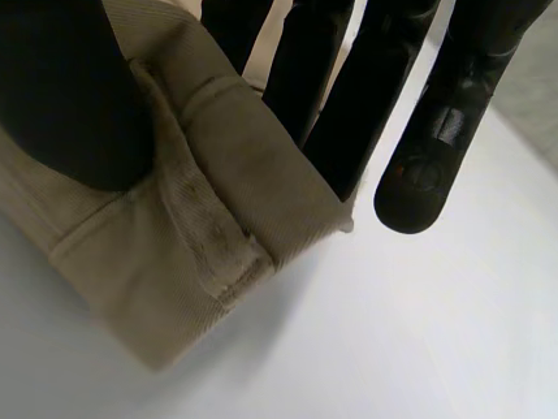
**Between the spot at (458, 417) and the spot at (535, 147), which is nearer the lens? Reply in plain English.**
Looking at the spot at (535, 147) and the spot at (458, 417), the camera sits closer to the spot at (458, 417).

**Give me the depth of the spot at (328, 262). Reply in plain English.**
From the lens, the spot at (328, 262) is about 23.1cm away.

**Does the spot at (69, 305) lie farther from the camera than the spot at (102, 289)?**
Yep

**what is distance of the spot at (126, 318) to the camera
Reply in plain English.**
Seen from the camera, the spot at (126, 318) lies at a depth of 11.7cm.

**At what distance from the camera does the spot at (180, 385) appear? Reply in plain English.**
The distance between the lens and the spot at (180, 385) is 14.9cm.

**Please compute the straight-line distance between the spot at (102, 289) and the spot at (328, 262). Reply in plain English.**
The distance from the spot at (102, 289) to the spot at (328, 262) is 13.0cm.

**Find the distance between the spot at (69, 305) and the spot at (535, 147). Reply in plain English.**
The actual distance between the spot at (69, 305) and the spot at (535, 147) is close to 62.4cm.

